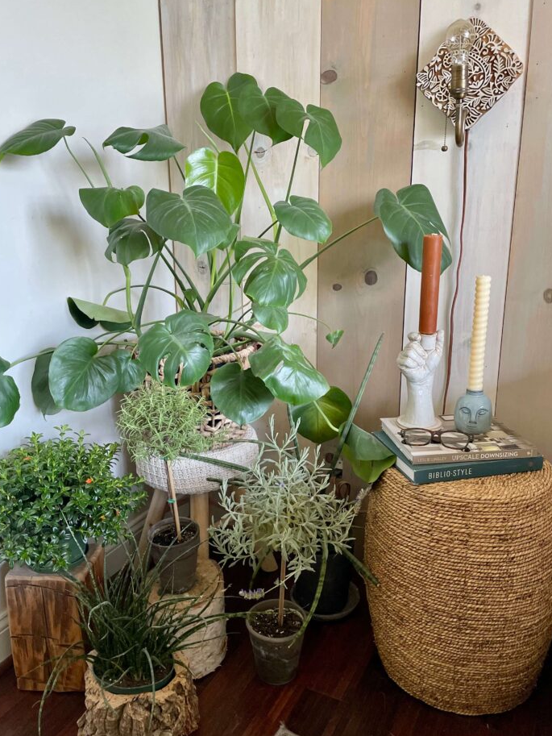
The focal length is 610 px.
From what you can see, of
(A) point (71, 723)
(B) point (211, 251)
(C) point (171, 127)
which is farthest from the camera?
(C) point (171, 127)

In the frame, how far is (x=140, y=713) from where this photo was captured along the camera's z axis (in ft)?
3.82

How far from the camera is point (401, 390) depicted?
1.71 meters

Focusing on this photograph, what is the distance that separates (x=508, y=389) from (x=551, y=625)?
1.84ft

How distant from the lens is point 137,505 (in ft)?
5.20

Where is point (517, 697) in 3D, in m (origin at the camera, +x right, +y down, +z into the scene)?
(0.53, 0.72, 1.34)

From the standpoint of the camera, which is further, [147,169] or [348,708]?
[147,169]

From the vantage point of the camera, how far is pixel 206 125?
174 cm

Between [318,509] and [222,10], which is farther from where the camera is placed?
[222,10]

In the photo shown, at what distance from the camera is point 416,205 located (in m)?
1.44

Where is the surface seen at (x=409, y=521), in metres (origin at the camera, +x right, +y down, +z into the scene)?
(0.28, 0.32, 1.27)

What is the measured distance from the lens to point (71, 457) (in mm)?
1384

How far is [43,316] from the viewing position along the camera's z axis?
1531mm

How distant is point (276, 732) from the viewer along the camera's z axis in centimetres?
130

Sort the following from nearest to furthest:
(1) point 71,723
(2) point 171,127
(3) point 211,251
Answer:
1. (1) point 71,723
2. (3) point 211,251
3. (2) point 171,127

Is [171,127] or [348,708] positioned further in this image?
[171,127]

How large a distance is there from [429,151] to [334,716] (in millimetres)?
1350

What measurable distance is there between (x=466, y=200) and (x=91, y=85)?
1010mm

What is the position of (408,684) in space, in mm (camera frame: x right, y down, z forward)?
(298, 709, 1374)

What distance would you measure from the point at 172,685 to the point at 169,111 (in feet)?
5.12

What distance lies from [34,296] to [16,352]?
147 mm

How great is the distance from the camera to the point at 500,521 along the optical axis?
3.95ft

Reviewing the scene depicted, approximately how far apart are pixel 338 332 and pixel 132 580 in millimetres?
746
